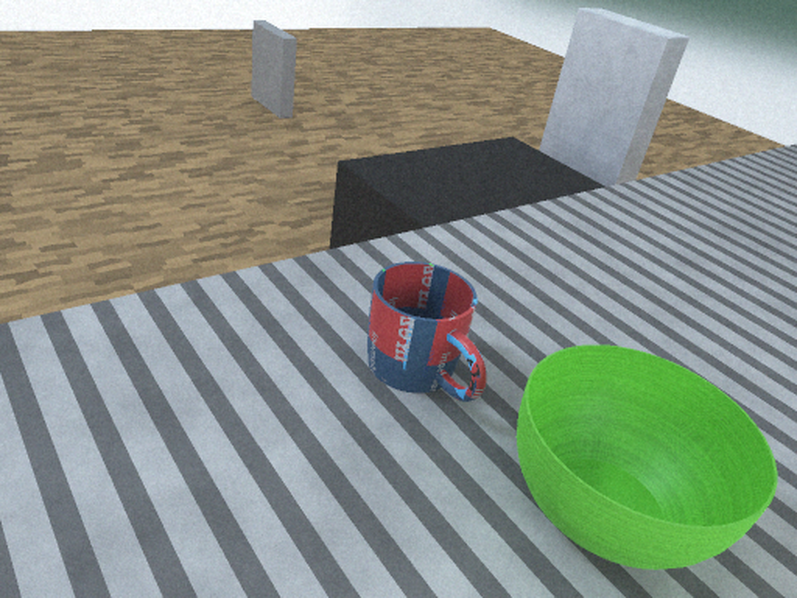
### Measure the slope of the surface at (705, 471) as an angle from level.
62 degrees

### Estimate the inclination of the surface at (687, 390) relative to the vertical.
3 degrees

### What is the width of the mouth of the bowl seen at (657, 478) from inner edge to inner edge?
13.5 cm

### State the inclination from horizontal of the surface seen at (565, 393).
72 degrees

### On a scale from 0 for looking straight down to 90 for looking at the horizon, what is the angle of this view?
56 degrees

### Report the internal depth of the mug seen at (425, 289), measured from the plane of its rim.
6.6 cm

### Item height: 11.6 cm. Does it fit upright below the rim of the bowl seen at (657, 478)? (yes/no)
no

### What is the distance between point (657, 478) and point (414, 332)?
18.4 cm

